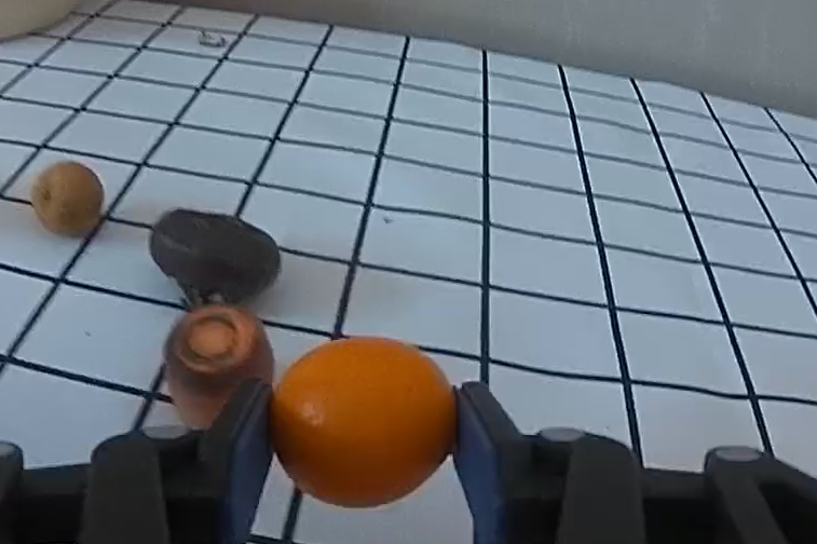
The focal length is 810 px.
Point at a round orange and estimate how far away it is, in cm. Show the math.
Pixel: (363, 413)
Edges: (363, 337), (363, 506)
Size in the image = 506 − 337 = 169 px
Real size ≈ 3.0 cm
Distance from the camera = focal length × real size / size in the image = 810 × 3.0 / 169 = 14.4 cm
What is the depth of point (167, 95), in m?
0.388
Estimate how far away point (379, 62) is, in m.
0.459
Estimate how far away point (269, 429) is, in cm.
13.5
